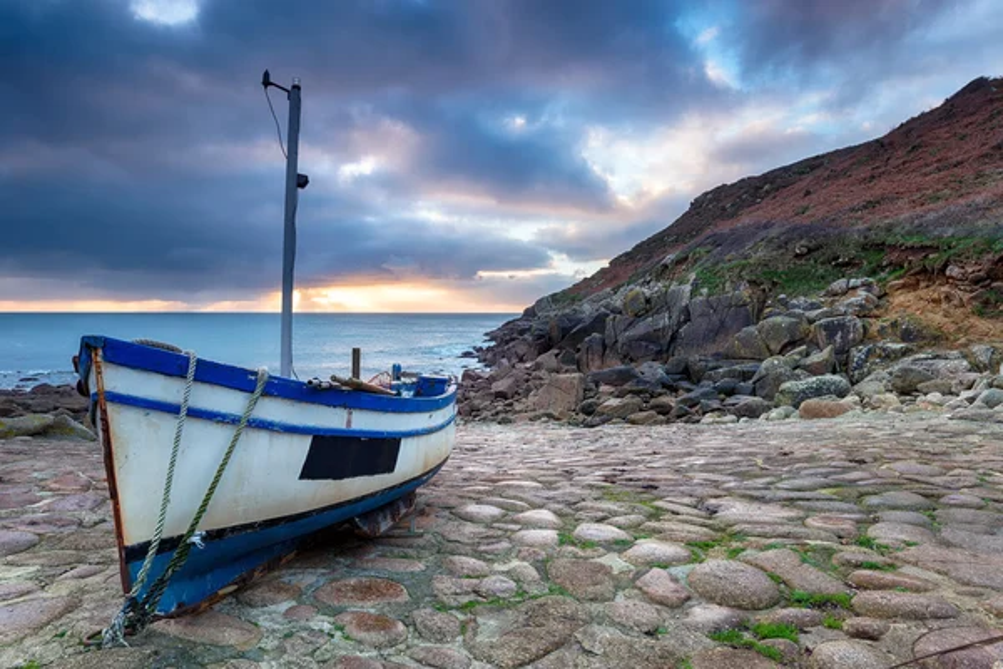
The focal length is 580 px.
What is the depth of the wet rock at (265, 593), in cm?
340.0
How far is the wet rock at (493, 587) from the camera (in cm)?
349.8
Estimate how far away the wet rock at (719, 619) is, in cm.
303.8
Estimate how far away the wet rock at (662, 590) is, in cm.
338.3
